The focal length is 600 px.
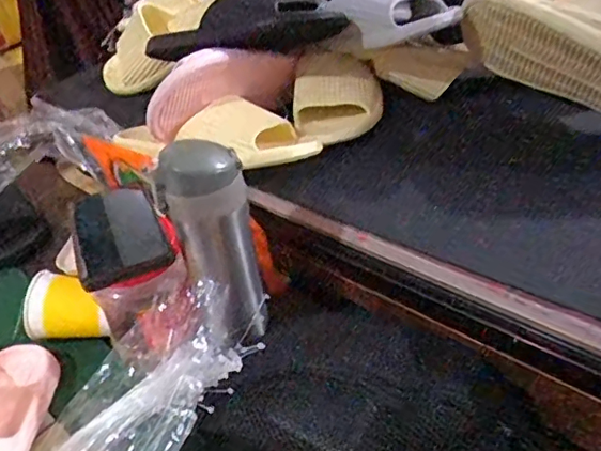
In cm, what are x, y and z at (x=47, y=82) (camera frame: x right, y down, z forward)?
(-60.5, -34.2, 142.7)

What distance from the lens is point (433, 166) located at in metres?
0.748

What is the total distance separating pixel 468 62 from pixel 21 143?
56.3cm

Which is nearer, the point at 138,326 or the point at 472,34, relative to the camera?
the point at 138,326

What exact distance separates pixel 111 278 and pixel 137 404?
111mm

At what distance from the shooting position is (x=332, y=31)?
67.4 centimetres

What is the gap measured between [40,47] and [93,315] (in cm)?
100.5

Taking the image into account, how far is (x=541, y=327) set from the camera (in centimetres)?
44.8

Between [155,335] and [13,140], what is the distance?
39.7cm

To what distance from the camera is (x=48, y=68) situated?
1.410m

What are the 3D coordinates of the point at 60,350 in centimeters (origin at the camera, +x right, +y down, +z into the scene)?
(-25.0, 13.0, 62.1)

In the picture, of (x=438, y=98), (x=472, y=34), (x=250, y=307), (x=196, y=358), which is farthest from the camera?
(x=438, y=98)

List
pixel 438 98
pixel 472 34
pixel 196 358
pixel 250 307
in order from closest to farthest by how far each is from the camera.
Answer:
pixel 196 358, pixel 250 307, pixel 472 34, pixel 438 98

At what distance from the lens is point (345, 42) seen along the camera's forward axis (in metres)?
0.692

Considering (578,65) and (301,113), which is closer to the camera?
(578,65)

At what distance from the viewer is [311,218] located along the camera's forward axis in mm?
586

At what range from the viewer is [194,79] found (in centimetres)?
62.0

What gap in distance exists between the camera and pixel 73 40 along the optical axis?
1.427 m

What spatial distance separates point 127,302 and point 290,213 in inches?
7.00

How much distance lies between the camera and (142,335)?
20.57 inches

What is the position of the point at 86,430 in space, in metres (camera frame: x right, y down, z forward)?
(-0.180, 0.171, 0.499)

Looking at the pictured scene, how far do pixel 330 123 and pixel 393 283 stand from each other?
9.08 inches
